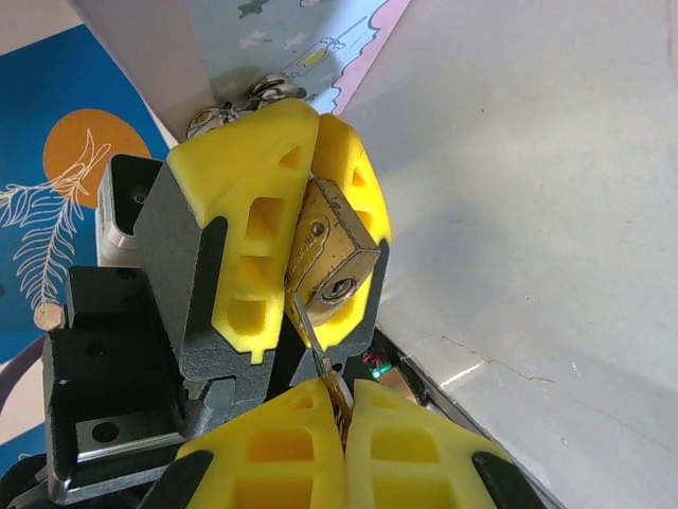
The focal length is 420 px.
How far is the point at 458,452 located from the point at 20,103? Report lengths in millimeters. approx 805mm
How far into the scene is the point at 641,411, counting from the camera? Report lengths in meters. Around 0.108m.
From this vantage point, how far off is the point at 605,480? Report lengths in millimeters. Roughly 143mm.
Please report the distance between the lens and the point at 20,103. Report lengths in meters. About 0.633m.
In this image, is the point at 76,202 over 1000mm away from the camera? No
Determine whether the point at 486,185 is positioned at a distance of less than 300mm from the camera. Yes
